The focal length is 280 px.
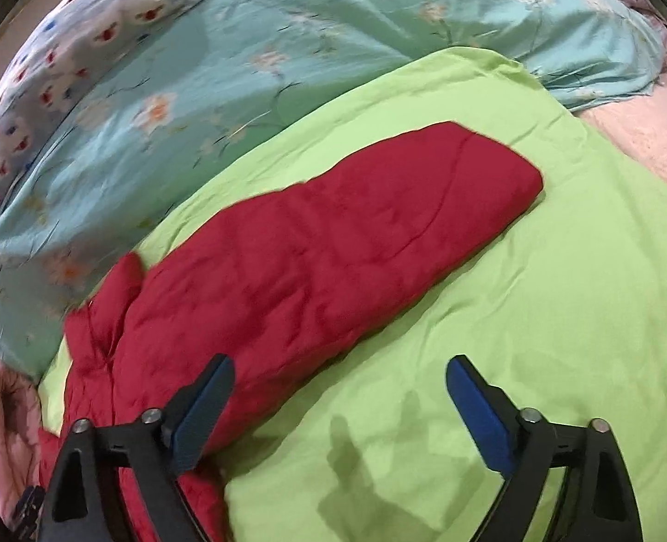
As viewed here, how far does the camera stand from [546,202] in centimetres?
17.4

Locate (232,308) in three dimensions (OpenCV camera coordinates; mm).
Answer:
(-63, 23, 168)

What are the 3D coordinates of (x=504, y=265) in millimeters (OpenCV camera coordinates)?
(117, -4, 170)

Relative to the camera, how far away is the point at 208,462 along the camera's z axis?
183mm

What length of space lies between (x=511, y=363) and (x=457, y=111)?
0.896 feet

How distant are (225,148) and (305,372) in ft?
1.085

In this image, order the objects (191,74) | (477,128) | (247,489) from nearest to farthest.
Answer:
(247,489), (477,128), (191,74)

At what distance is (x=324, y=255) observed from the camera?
0.181 metres

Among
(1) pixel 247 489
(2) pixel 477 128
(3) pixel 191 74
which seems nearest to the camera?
(1) pixel 247 489

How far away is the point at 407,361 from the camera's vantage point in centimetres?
16.9

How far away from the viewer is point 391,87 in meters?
0.326

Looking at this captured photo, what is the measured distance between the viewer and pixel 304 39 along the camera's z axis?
0.985 ft

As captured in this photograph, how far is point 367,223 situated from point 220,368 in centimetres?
13.4

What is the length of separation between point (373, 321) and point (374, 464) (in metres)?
0.092

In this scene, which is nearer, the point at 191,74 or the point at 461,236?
the point at 461,236

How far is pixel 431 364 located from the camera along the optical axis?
16.2 centimetres

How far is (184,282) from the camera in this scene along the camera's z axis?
0.176m

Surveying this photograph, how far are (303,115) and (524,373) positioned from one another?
394 mm

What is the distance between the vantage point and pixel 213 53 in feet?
0.931

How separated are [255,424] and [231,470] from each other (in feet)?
0.168

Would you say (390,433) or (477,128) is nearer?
(390,433)

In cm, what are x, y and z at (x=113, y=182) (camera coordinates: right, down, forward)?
(-32.5, -13.2, 31.2)

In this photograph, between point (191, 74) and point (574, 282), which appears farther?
point (191, 74)
